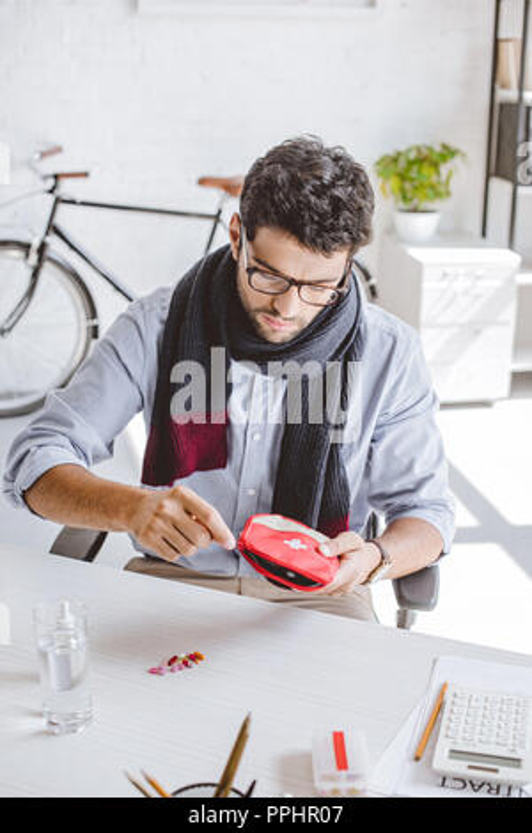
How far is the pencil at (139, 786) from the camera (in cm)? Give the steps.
Edge pixels: (127, 771), (152, 798)
Actual span across the line of sight ≈ 3.5 cm
Span in the image = √((152 − 127)² + (798 − 771)²) = 37 px
Focal length ≈ 1070 px
Distance = focal length × actual span / span in the image = 1070 × 3.5 / 37 = 101.2 cm
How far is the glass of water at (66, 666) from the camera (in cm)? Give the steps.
Edge pixels: (58, 601), (70, 732)
Actual span across the line of sight ≈ 14.6 cm
Span in the image = √((70 − 58)² + (732 − 601)²) = 132 px
Distance = focal length × actual span / span in the image = 1070 × 14.6 / 132 = 118.3 cm
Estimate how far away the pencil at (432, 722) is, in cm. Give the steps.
Edge pixels: (447, 683), (415, 761)
Actual span across the line of sight ≈ 9.2 cm
Span in the image = √((447 − 415)² + (761 − 683)²) = 84 px
Distance = focal length × actual span / span in the image = 1070 × 9.2 / 84 = 117.2 cm
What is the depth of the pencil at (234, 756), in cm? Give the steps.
Edge pixels: (250, 716), (218, 797)
Actual span across the line of sight ≈ 8.3 cm
Span in the image = √((250 − 218)² + (797 − 716)²) = 87 px
Distance = focal length × actual span / span in the image = 1070 × 8.3 / 87 = 102.1 cm
